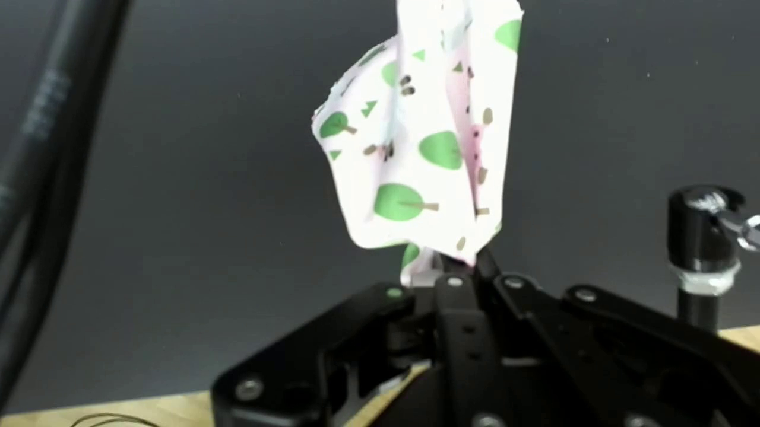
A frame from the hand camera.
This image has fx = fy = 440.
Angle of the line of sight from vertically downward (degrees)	29
